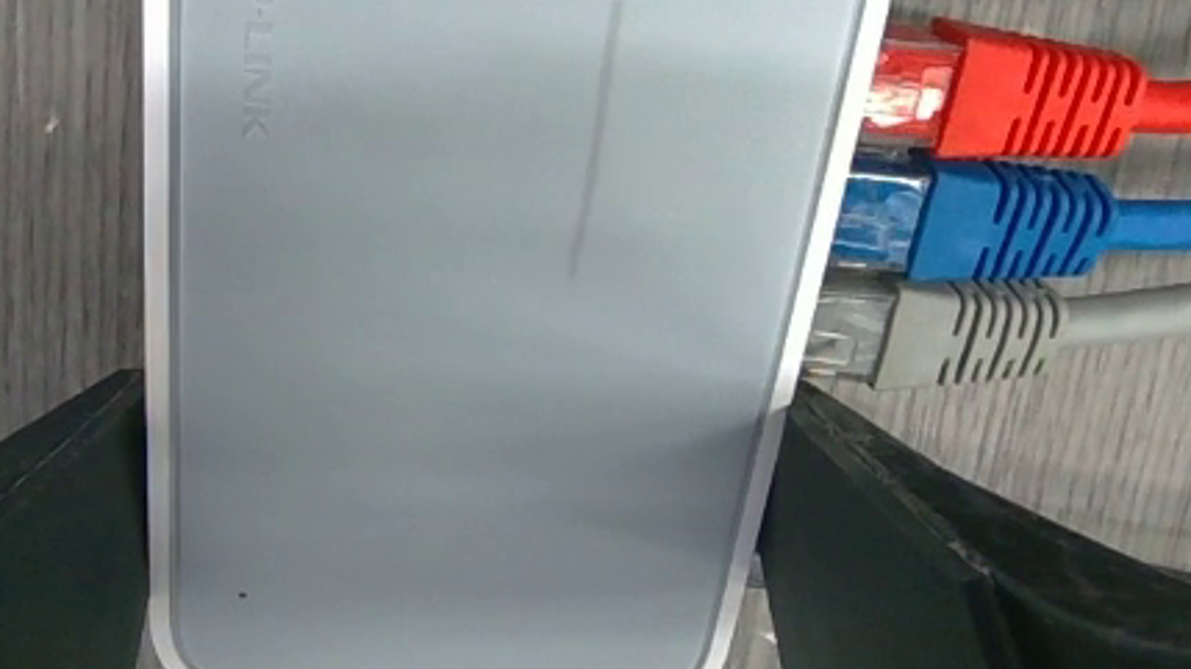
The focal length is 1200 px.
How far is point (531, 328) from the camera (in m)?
0.13
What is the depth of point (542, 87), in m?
0.12
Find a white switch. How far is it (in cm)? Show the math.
Location: (509, 251)
Edge pixels: (142, 243), (824, 273)
Apparent size = sqrt((824 - 142)**2 + (273 - 243)**2) = 683 px
Physical size ~ 7.0 cm
Depth = focal length * physical size / apparent size = 1200 * 7.0 / 683 = 12.3 cm
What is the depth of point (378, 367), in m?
0.13
